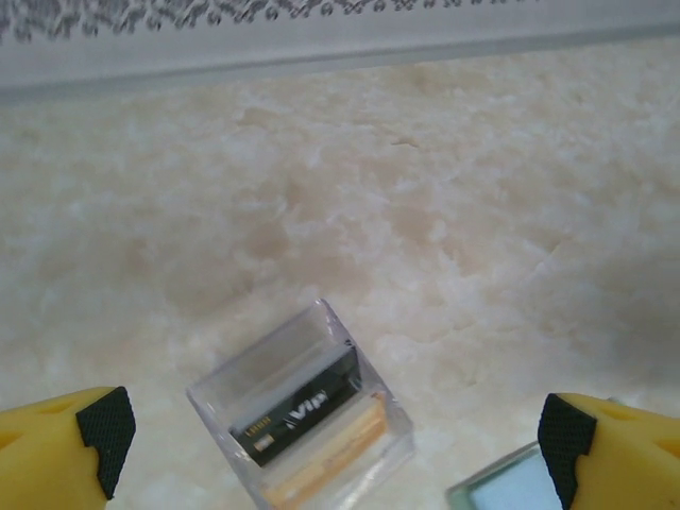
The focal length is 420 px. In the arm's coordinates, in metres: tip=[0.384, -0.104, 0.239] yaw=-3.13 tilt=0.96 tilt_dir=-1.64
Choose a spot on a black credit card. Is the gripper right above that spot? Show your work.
Black credit card: at (332, 387)
Where the gripper would land: (301, 455)
Error right in the image ≈ 0.018 m
Error up in the image ≈ 0.041 m
Image right, in the arm's axes = (cos(yaw), sin(yaw)) = (cos(-3.13), sin(-3.13)) = (-1.000, -0.012)
Image up, in the arm's axes = (-sin(yaw), cos(yaw)) = (0.012, -1.000)
Move = error right × image right + error up × image up = 0.018 × (-1.000, -0.012) + 0.041 × (0.012, -1.000) = (-0.018, -0.041) m
New position = tip + move = (0.384, -0.104) + (-0.018, -0.041) = (0.366, -0.145) m
Length of the move = √((-0.018)² + (-0.041)²) = 0.045 m
Lined up (within 0.02 m)? 0.045 ≥ 0.02, so no
